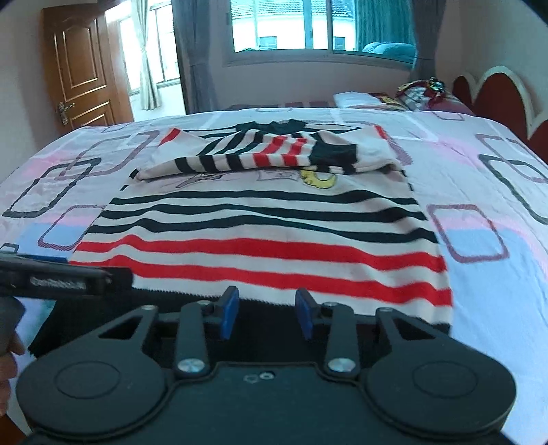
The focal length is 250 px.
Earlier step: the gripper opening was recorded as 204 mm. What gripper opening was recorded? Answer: 204 mm
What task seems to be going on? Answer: folding a garment
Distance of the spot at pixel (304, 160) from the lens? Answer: Approximately 0.36 meters.
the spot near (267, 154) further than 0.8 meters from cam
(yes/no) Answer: no
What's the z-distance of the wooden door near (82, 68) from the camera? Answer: The camera is 1.35 meters from the wooden door near (82, 68).
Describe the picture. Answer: A black gripper with blue fingertips is in front of a striped garment laid on a bed, with a wooden door and a window in the background.
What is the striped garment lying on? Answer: a bed with a patterned sheet
